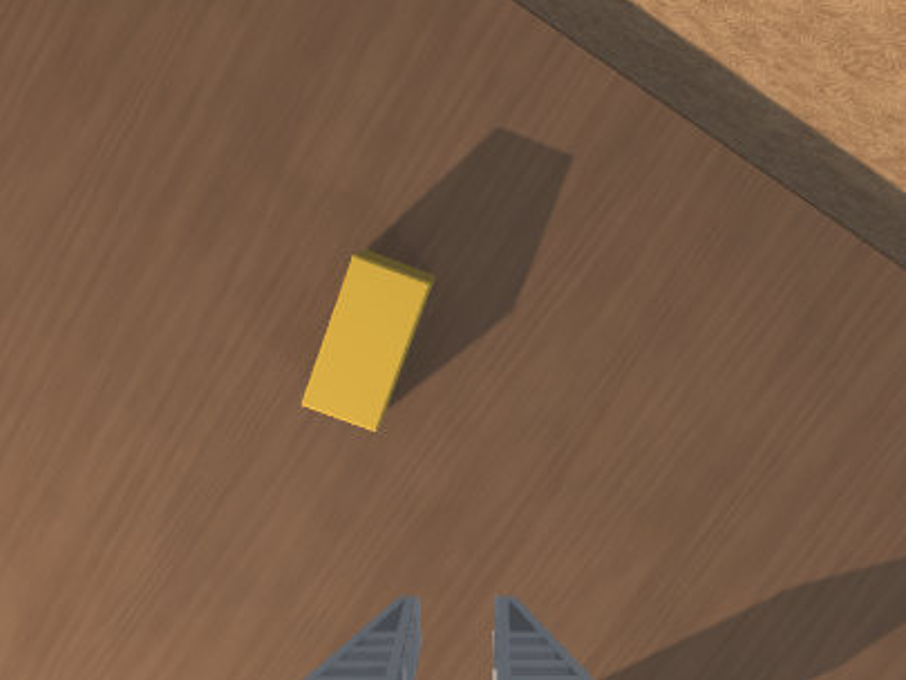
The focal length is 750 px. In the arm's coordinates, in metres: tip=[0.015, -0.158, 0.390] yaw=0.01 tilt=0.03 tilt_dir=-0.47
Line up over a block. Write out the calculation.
Block: pixel (367, 338)
Where the gripper would land: (471, 343)
Offset right in the picture ≈ -0.060 m
Offset up in the picture ≈ 0.013 m
Picture right, in the arm's axes = (cos(yaw), sin(yaw)) = (cos(0.01), sin(0.01)) = (1.000, 0.010)
Picture up, in the arm's axes = (-sin(yaw), cos(yaw)) = (-0.010, 1.000)
Move = offset right * picture right + offset up * picture up = -0.060 * (1.000, 0.010) + 0.013 * (-0.010, 1.000) = (-0.060, 0.012) m
New position = tip + move = (0.015, -0.158) + (-0.060, 0.012) = (-0.045, -0.146) m
Length of the move = sqrt((-0.060)^2 + 0.012^2) = 0.061 m
Lined up already (within 0.02 m)? 0.061 >= 0.02, so no
